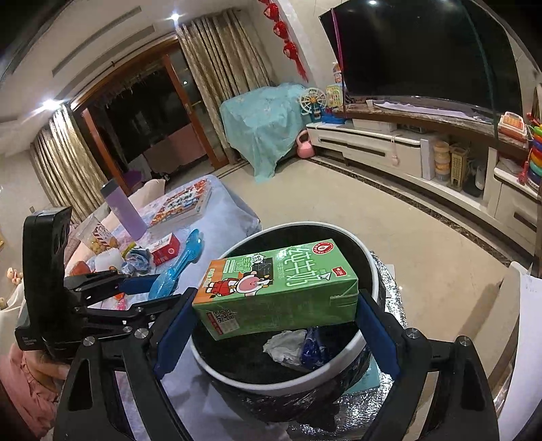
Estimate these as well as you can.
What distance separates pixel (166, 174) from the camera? Approximately 3431 millimeters.
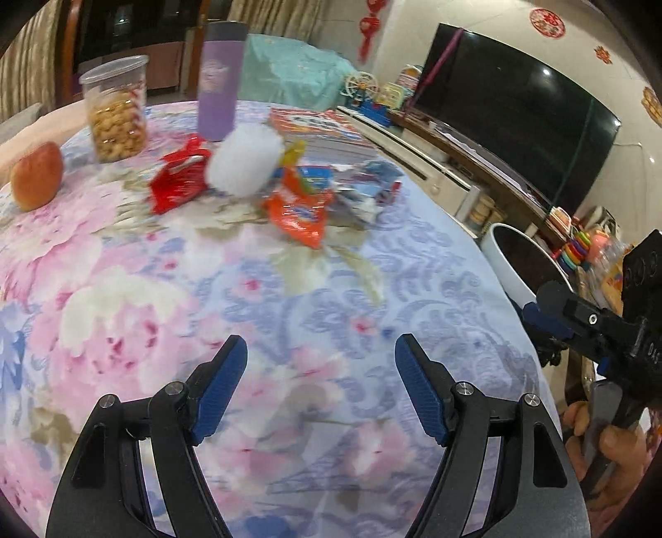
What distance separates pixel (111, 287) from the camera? Approximately 141 millimeters.
